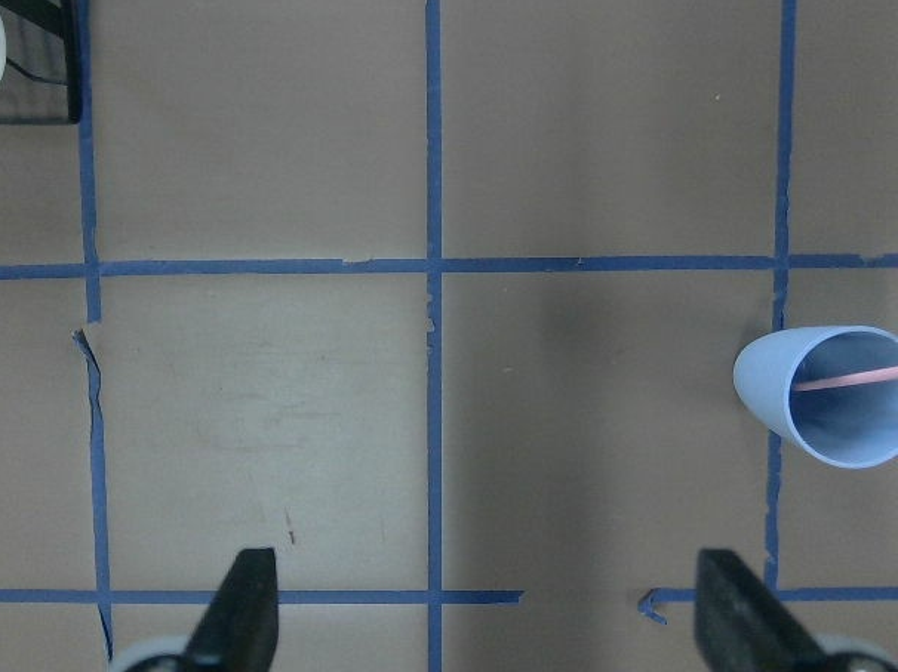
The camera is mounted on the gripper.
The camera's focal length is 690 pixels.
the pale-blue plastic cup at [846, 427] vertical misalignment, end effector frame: Down by 3.7cm.
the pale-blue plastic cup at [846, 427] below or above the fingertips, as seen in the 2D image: Above.
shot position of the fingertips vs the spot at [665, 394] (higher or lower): Lower.
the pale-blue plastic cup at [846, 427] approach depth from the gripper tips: 25.8cm.
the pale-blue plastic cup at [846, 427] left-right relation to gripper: Right.
